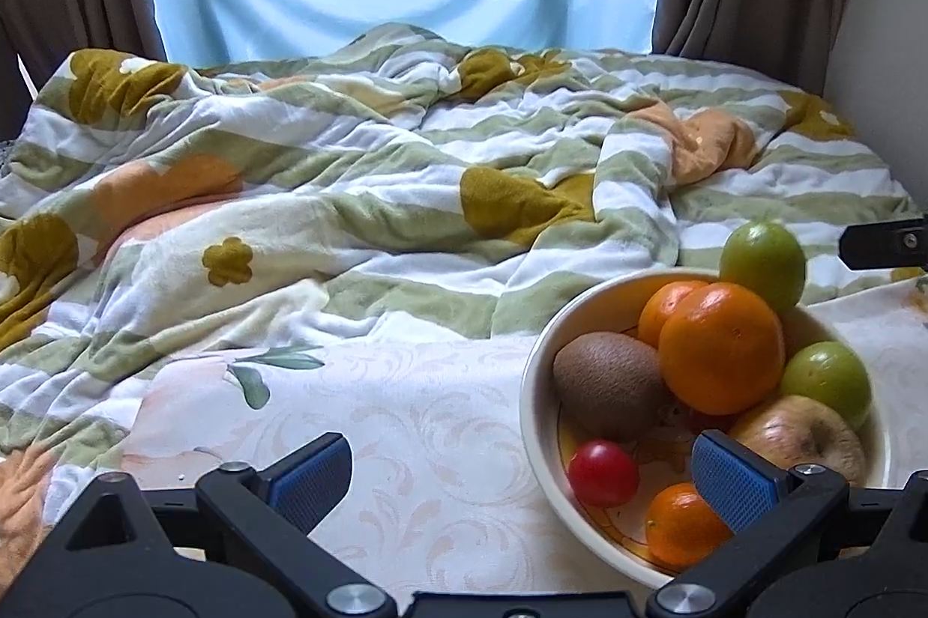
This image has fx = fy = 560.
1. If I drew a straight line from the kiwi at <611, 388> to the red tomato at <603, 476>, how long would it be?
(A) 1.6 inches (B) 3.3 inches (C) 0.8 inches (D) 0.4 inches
(A) 1.6 inches
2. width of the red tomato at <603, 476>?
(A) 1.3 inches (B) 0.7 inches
(A) 1.3 inches
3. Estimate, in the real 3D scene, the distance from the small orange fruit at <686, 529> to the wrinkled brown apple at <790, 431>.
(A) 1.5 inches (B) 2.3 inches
(B) 2.3 inches
